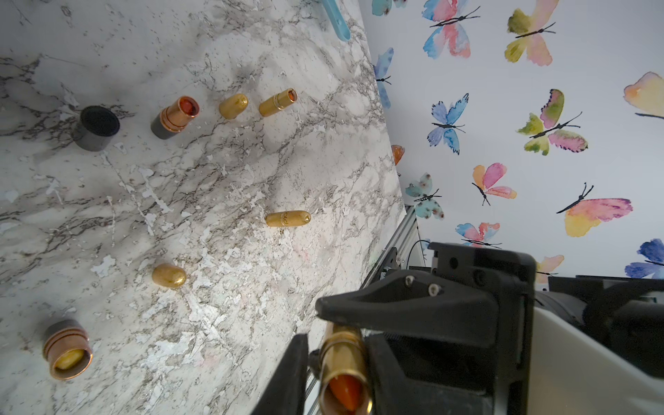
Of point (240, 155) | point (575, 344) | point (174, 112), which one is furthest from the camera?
point (240, 155)

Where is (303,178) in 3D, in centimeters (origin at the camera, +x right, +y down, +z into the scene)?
(-5.2, -4.9, 37.6)

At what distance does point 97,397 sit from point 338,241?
33.5cm

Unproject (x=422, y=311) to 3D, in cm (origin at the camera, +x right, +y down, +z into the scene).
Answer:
(3.8, 4.1, 10.2)

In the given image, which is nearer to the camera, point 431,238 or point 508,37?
point 508,37

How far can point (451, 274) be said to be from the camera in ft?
0.439

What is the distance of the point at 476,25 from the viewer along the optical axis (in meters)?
0.519

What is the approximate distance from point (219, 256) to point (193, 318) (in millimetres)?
62

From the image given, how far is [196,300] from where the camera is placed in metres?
0.241

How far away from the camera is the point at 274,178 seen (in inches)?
12.98

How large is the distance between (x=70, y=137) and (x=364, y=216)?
17.47 inches

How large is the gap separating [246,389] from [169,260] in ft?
0.566

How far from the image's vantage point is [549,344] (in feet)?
0.322

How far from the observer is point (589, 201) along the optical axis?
0.538 meters

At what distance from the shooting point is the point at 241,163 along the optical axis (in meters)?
0.291

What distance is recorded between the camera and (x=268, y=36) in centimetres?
33.5

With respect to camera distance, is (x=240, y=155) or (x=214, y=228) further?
(x=240, y=155)

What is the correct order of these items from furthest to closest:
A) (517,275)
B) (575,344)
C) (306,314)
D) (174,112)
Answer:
1. (306,314)
2. (174,112)
3. (517,275)
4. (575,344)

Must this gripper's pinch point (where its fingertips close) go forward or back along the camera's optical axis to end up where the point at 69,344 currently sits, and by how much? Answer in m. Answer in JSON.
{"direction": "forward", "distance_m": 0.044}

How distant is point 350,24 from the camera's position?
1.701 ft

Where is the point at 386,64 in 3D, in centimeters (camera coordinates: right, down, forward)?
(14.3, -38.3, 64.6)

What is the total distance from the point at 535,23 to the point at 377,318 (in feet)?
2.195

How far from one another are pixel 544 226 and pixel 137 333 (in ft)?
2.718

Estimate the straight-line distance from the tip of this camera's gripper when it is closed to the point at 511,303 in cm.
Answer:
8.0

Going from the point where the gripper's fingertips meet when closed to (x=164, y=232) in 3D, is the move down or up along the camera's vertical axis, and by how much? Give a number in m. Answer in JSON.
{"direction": "up", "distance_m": 0.032}

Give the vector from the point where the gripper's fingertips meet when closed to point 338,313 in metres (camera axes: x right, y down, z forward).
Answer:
(0.001, -0.007, 0.010)
